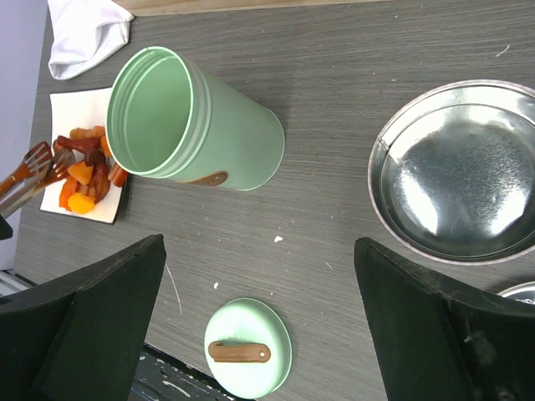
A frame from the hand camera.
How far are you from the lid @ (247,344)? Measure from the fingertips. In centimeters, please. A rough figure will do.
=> 25 centimeters.
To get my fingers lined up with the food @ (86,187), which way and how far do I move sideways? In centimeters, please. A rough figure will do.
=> Left by 27 centimeters.
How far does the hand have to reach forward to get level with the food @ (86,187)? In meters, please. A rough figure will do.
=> 0.25 meters.
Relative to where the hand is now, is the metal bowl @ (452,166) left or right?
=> Right.
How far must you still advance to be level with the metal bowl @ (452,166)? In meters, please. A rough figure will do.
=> 0.13 meters.
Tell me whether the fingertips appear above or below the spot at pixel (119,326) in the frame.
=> Above.
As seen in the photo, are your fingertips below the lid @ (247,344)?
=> No.
